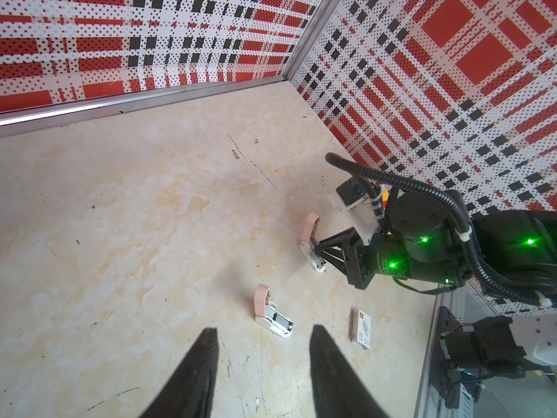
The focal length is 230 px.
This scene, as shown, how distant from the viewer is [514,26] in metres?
0.51

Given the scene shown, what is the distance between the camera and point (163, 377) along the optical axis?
0.27 metres

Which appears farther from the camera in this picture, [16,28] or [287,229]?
[287,229]

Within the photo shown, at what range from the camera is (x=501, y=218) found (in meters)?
0.28

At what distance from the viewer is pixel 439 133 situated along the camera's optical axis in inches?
25.71

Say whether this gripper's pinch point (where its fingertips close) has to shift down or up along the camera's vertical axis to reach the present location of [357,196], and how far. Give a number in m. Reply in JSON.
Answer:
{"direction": "up", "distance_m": 0.067}

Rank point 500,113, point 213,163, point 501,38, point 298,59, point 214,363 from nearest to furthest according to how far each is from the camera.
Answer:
1. point 214,363
2. point 213,163
3. point 501,38
4. point 500,113
5. point 298,59

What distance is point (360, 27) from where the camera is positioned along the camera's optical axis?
2.134 feet

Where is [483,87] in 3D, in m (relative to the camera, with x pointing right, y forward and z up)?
(0.469, 0.571, 0.263)

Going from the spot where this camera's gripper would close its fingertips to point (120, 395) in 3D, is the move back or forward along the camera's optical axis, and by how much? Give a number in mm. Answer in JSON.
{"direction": "forward", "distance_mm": 148}

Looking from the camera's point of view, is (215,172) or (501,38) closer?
(215,172)

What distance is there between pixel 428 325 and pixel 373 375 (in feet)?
0.75

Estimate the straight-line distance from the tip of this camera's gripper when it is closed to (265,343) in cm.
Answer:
28.8

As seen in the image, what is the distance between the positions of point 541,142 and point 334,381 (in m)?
0.77

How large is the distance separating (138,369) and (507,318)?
602 millimetres

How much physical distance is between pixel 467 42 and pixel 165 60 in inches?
26.02

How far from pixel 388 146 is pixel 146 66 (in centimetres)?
66.2

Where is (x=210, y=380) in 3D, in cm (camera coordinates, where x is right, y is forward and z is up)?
(-2.5, 8.4, -5.7)

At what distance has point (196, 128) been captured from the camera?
0.46 metres

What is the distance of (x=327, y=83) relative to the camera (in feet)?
2.48

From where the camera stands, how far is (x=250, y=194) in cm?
45.9

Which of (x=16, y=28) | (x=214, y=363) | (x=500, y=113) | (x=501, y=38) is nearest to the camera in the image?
(x=214, y=363)

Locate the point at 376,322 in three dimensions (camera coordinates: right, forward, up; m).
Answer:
(0.194, 0.486, -0.212)

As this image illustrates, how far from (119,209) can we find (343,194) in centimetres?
32.5

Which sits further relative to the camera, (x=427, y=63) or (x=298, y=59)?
(x=298, y=59)

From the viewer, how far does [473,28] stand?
53.9cm

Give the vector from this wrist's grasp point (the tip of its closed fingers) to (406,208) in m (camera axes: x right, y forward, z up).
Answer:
(0.153, 0.187, 0.050)
